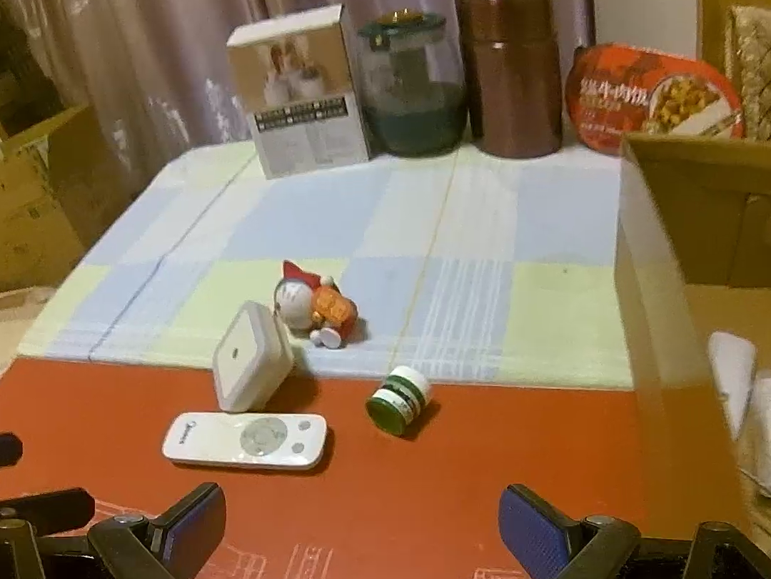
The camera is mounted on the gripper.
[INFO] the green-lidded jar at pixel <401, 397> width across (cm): 3.0
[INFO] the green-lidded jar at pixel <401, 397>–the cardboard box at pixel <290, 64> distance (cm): 41.8
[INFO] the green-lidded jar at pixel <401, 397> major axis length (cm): 4.3
